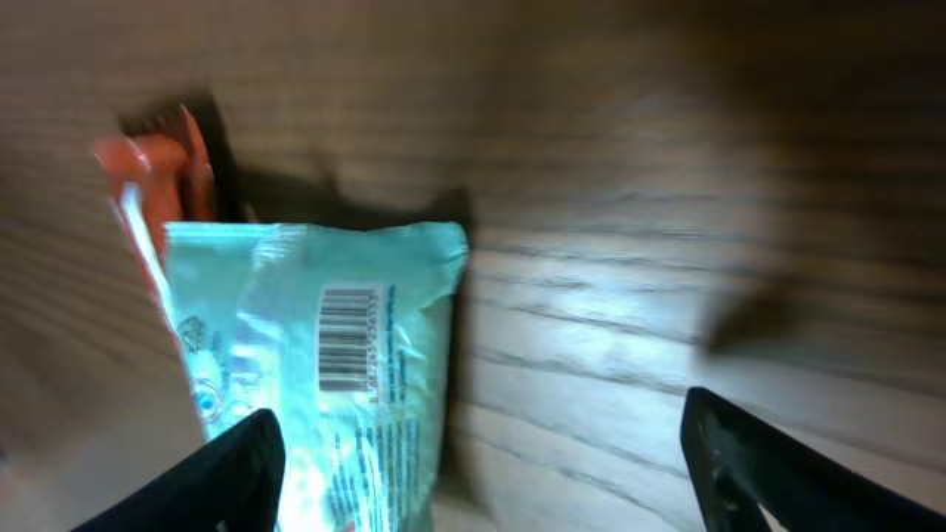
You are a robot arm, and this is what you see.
Looking at this wrist camera image, in which direction, left or right, would the barcode have to be shifted to sit in line with the gripper? Answer in JSON. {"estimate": "right"}
To bring the pale green packet into line with the stationary gripper, toward which side of the picture should it be moved? Answer in JSON. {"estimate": "right"}
